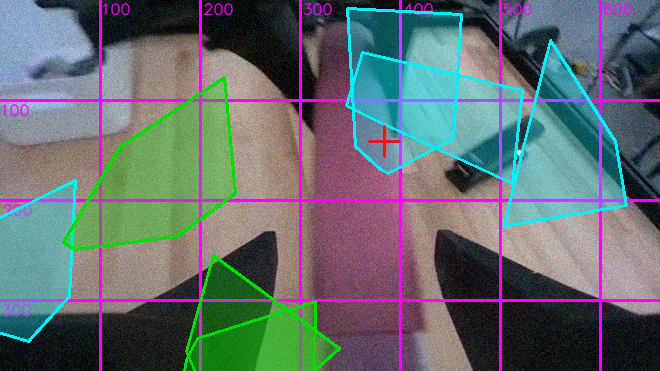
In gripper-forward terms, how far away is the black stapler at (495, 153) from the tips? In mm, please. approx. 263 mm
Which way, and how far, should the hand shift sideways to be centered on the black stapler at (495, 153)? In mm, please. 176 mm to the right
